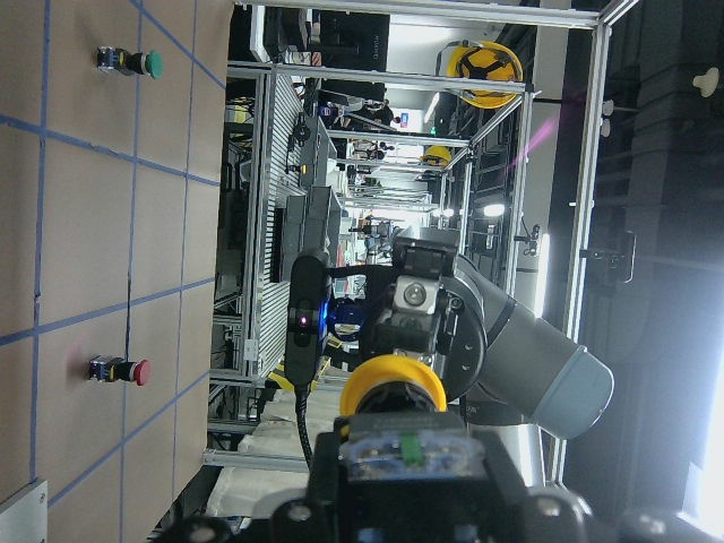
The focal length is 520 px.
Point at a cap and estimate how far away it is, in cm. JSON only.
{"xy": [154, 65], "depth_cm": 74.0}
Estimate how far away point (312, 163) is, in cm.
248.8
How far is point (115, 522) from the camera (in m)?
0.896
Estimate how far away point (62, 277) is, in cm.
68.7
